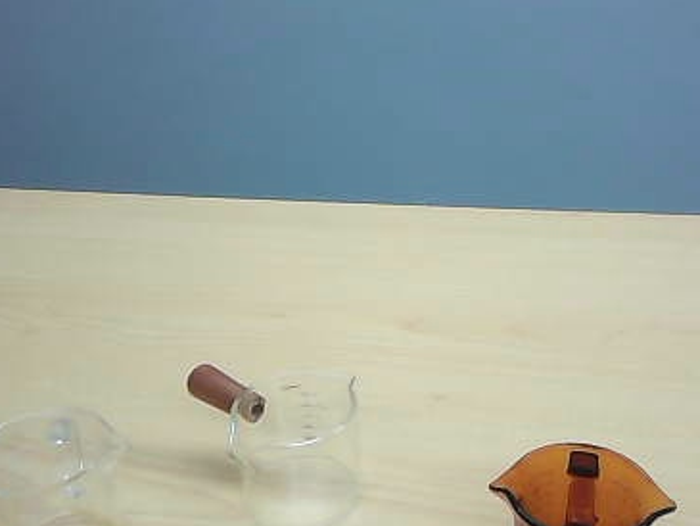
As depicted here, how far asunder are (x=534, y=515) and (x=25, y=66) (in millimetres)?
777

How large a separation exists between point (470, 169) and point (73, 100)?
425mm

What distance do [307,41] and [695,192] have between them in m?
0.423

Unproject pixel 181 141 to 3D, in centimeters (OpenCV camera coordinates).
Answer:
(-18.0, -12.9, 95.6)

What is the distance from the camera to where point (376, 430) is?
480 millimetres

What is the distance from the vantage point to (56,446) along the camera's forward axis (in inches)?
16.04

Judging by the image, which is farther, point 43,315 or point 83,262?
point 83,262

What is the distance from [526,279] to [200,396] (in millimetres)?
272

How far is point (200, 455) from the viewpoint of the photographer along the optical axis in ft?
1.544

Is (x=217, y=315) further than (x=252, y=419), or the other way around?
(x=217, y=315)

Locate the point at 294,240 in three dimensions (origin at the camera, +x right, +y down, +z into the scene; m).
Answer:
(-0.044, -0.017, 0.698)

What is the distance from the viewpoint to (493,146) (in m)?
0.903

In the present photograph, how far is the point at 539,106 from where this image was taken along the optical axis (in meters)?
0.877

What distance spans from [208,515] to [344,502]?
0.068 meters

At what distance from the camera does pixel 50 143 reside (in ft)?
3.220

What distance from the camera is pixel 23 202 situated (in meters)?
0.797

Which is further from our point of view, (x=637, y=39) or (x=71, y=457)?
(x=637, y=39)

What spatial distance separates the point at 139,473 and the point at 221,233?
11.55 inches

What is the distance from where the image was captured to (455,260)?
0.656 meters

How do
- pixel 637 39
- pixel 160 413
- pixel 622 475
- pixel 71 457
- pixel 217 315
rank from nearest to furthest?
pixel 622 475 → pixel 71 457 → pixel 160 413 → pixel 217 315 → pixel 637 39

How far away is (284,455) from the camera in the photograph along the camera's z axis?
0.426 meters

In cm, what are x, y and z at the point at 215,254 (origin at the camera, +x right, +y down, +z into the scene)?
(-10.4, -0.6, 68.5)

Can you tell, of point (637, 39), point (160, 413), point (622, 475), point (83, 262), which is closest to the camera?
point (622, 475)
